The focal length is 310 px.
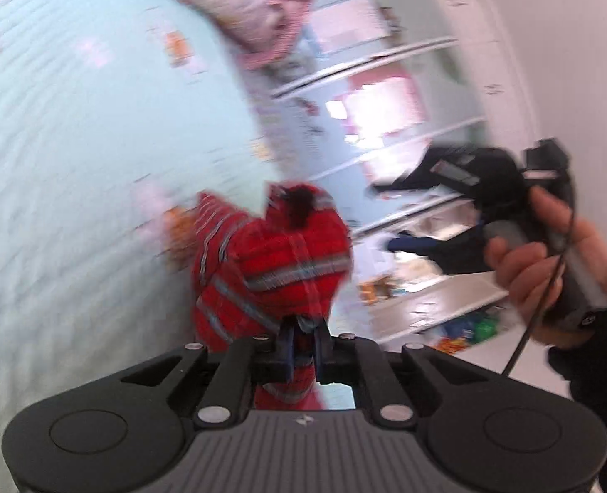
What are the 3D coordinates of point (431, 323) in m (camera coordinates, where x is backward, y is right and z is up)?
(-2.624, 1.174, -0.706)

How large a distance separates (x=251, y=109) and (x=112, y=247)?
732 millimetres

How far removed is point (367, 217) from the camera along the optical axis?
2381 mm

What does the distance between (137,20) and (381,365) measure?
542 millimetres

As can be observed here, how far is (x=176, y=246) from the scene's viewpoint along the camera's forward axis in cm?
31.5

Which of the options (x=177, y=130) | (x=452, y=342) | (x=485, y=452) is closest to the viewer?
(x=485, y=452)

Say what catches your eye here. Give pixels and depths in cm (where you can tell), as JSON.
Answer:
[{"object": "red shirt", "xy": [267, 266]}, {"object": "quilt", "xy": [80, 154], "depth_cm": 20.8}]

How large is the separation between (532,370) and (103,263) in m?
2.71

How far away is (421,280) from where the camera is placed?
10.099ft

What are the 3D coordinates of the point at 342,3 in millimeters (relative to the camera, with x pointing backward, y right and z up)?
(-1843, 305, 1873)

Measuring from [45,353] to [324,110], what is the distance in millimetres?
2284

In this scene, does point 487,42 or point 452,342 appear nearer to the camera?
point 487,42

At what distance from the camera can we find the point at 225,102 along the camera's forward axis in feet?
2.08

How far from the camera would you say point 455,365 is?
0.08 metres

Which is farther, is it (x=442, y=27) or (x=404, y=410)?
(x=442, y=27)

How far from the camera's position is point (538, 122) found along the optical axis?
195.2 centimetres

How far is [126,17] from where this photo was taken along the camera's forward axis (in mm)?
310

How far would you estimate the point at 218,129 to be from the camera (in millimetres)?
547
